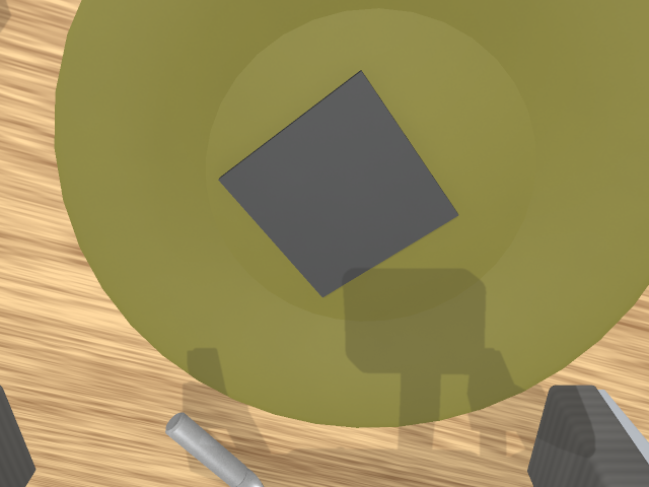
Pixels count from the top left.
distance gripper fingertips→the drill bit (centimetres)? 17.0 centimetres.
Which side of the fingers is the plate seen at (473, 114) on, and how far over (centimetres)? Right 5.8 centimetres.
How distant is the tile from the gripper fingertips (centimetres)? 10.1 centimetres.
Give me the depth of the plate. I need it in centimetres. 16.3 centimetres.
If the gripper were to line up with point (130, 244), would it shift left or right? Left.
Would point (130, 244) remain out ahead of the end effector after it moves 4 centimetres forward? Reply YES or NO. YES.
